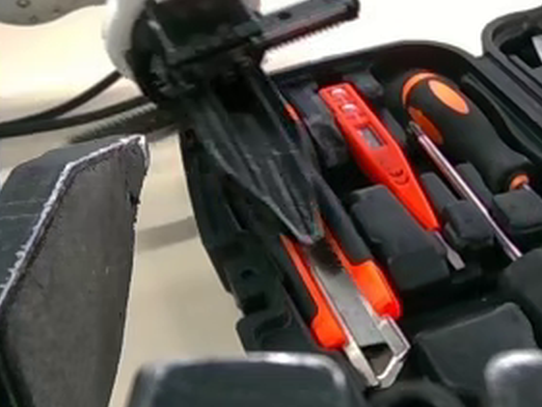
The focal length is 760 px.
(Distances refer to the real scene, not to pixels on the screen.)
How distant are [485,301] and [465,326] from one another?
0.029 meters

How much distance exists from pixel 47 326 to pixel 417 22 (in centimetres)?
40.4

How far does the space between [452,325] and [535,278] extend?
31mm

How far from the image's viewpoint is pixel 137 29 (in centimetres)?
26.8

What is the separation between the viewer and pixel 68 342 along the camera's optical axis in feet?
0.243

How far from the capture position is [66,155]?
0.088m

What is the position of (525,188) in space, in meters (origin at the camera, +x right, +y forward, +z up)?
(0.096, 0.278, 0.006)

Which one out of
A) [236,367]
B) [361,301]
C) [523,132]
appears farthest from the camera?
[523,132]

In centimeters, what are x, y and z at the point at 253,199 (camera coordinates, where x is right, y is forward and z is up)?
(-0.5, 26.6, 0.2)

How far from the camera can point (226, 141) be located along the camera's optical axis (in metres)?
0.266

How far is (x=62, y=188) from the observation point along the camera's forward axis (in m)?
0.078

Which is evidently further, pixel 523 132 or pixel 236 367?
pixel 523 132

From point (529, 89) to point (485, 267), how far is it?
0.100 meters

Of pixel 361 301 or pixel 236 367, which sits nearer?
pixel 236 367

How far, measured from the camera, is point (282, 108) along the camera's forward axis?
0.277 metres

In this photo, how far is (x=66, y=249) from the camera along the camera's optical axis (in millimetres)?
75

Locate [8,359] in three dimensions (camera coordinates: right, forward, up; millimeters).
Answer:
(-20, 63, -12)

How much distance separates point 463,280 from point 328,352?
55mm

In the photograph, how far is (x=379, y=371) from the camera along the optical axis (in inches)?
9.15

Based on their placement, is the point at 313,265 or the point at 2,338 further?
the point at 313,265

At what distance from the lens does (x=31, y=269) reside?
0.220ft

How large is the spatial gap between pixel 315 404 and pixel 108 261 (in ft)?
0.155

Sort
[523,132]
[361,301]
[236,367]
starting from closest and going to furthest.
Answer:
[236,367], [361,301], [523,132]
